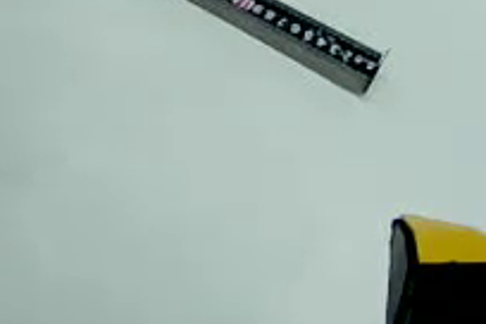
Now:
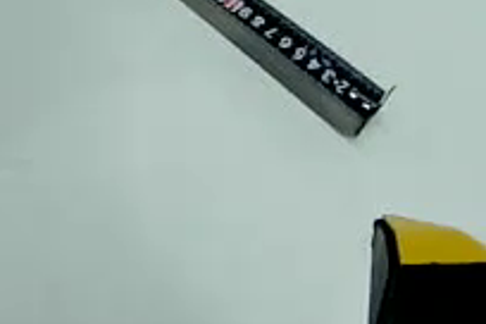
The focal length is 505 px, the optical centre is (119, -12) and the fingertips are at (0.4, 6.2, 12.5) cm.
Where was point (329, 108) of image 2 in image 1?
[338, 74]
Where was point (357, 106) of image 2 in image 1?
[362, 69]
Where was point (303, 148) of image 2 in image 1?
[315, 113]
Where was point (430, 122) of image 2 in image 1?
[423, 77]
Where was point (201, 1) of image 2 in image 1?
[217, 4]
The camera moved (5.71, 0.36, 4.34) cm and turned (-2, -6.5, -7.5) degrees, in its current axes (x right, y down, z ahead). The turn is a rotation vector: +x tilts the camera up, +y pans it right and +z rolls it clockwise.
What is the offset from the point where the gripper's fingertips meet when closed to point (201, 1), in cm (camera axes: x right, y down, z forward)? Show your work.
Same point in image 1: (217, 4)
Lens distortion: small
Without the rotation = (217, 4) rotated by (2, 6.5, 7.5) degrees = (276, 3)
Disparity in x = 276 - 201 = 75 px
Pixels from centre = 276 - 119 = 157 px
Depth = (focal length * move right - pixels from centre * move ahead) / disparity = (505 * 5.71 - 157 * 4.34) / 75 = (2883.55 - 681.38) / 75 = 2202.17 / 75 = 29.4 cm
Right of the camera = (x - centre x) * depth / focal length = (201 - 119) * 29.4 / 505 = 4.8 cm
Down from the camera = (y - centre y) * depth / focal length = (1 - (-12)) * 29.4 / 505 = 0.8 cm
Offset = (right, down, depth) - fingertips = (4.8, 0.8, 29.4) - (0.4, 6.2, 12.5) = (4.4, -5.4, 16.9) cm
Between the fingers? no
